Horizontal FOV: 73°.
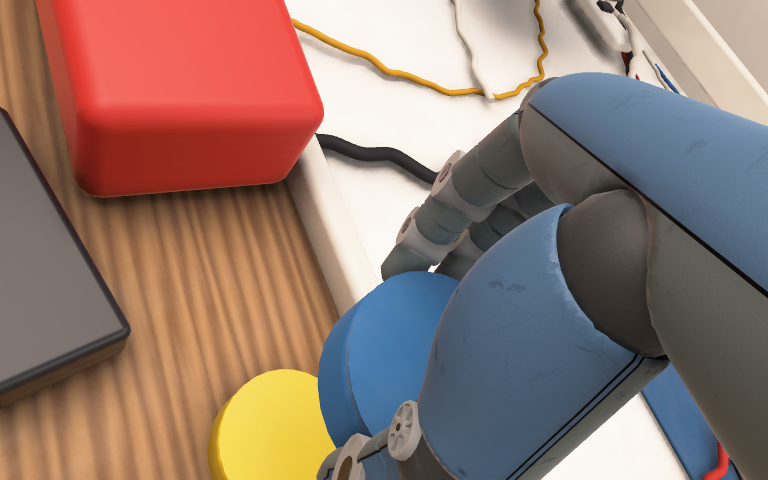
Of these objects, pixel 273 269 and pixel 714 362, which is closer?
pixel 714 362

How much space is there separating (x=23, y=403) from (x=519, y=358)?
38.4cm

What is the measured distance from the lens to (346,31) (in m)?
0.792

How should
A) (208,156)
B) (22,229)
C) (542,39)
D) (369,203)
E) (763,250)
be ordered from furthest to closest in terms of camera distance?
(542,39) > (369,203) > (208,156) > (22,229) > (763,250)

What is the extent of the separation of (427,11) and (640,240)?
951 mm

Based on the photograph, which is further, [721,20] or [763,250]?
[721,20]

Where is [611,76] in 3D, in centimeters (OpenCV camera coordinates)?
(6.9, -4.9, 15.7)

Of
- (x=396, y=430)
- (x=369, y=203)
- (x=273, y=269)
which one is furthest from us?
(x=369, y=203)

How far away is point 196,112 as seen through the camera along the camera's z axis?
39.9cm

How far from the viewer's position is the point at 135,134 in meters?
0.384

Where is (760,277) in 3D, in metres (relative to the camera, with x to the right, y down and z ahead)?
(0.056, 0.006, 0.077)

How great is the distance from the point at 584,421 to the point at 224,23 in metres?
0.436

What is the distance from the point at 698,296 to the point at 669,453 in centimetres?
72.9

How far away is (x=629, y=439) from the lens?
0.656 meters

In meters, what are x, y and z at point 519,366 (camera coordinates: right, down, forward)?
(0.030, 0.028, 0.117)

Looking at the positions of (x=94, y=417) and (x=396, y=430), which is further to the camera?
(x=94, y=417)

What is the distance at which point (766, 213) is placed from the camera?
0.082 metres

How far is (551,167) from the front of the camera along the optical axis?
15.2 centimetres

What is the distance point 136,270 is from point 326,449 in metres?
0.221

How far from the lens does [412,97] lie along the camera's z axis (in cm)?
79.3

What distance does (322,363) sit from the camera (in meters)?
0.256

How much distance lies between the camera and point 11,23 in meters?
0.507

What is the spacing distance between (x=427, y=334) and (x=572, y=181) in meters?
0.141
